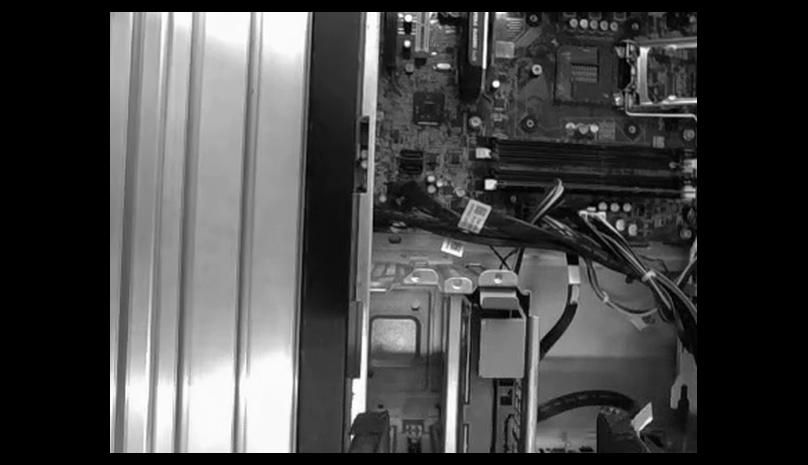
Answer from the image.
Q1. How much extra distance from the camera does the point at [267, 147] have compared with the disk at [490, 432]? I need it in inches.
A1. About 5.8 in

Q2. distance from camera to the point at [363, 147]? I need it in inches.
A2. About 9.0 in

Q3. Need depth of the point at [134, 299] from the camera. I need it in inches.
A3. About 15.7 in

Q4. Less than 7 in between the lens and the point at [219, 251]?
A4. No

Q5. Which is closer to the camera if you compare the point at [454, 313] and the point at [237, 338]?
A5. The point at [454, 313]

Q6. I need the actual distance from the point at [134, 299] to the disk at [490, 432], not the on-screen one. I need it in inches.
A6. About 10.8 in

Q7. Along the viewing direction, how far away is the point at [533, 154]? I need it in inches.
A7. About 14.6 in

